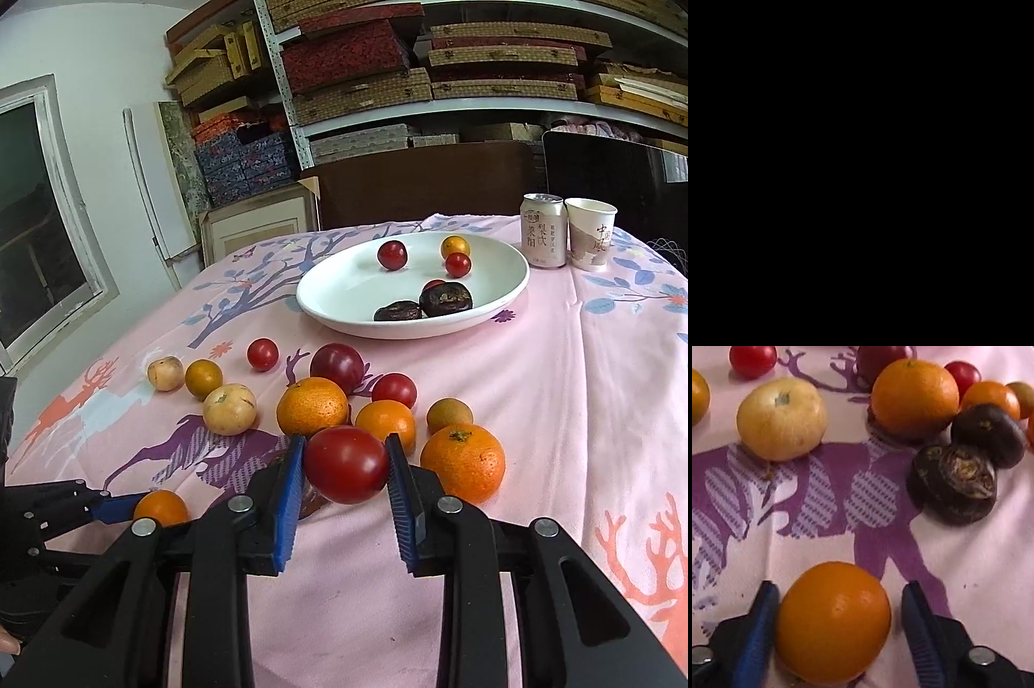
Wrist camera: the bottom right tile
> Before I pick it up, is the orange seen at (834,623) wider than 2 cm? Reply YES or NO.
YES
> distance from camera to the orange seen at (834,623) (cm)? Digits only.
9.8
